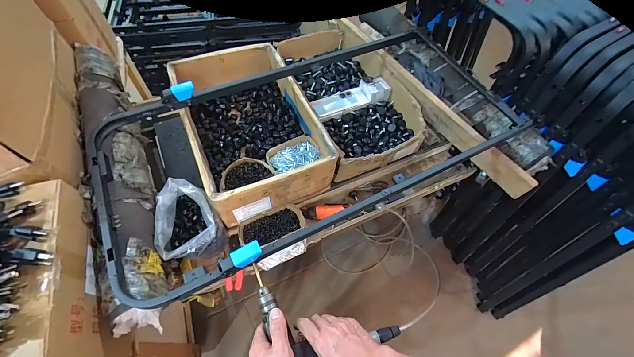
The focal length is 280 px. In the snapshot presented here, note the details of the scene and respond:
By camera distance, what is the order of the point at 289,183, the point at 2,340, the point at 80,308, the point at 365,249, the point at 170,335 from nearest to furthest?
1. the point at 2,340
2. the point at 80,308
3. the point at 289,183
4. the point at 170,335
5. the point at 365,249

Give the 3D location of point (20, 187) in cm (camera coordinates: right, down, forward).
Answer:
(-57.8, 1.7, 54.5)

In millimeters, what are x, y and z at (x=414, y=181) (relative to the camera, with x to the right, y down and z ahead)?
(231, 7, 665)

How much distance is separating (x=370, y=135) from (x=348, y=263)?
784mm

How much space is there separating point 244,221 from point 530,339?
150.5 cm

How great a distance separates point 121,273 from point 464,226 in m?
1.388

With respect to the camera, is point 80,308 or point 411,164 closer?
point 80,308

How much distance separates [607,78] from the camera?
749 millimetres

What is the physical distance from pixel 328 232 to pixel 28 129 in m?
0.731

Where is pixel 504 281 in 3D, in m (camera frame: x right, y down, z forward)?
(0.924, 0.509, 1.383)

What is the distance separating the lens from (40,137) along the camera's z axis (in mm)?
588

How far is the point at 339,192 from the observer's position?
0.929 m

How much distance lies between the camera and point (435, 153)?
1.061 metres

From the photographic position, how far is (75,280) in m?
0.527

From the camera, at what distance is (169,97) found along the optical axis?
71.9 centimetres

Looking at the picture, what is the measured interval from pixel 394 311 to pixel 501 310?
55.3 cm

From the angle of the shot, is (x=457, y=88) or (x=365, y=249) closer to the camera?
(x=457, y=88)

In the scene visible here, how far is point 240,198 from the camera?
69.0 cm

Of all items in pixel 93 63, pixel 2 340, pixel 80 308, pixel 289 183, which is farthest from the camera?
pixel 93 63

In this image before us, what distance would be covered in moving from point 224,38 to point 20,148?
1278 mm

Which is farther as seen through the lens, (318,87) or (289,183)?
(318,87)

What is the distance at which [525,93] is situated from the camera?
89.5 centimetres

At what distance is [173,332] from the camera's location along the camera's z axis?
1126 millimetres
